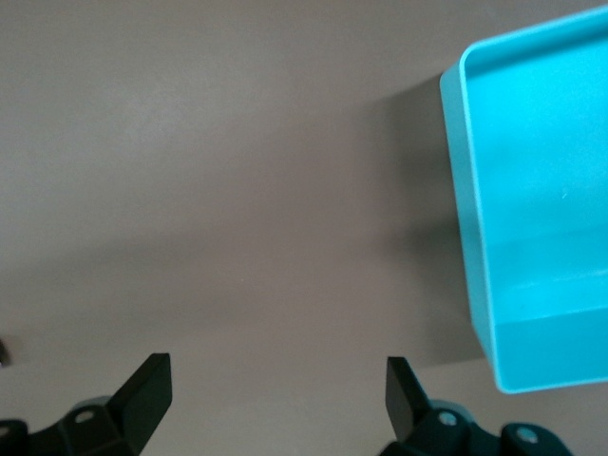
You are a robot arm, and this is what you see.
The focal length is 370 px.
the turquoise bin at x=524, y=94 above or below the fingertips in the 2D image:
above
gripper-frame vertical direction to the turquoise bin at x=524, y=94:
up
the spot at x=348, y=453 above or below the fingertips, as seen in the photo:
below
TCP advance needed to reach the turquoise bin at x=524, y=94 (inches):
8
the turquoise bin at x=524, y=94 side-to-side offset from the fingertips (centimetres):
right by 22
